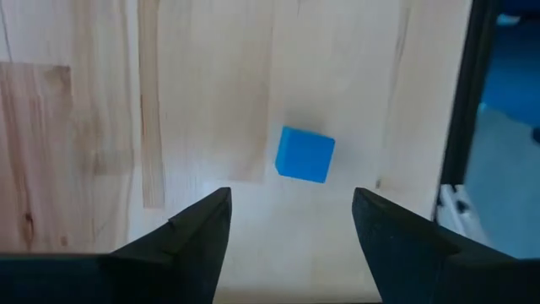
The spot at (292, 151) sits 17.5 cm from the camera.
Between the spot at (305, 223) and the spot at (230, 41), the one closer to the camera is the spot at (230, 41).
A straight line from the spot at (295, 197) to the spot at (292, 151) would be 5.2 cm long.
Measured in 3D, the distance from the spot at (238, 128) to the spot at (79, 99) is 10.9 cm.
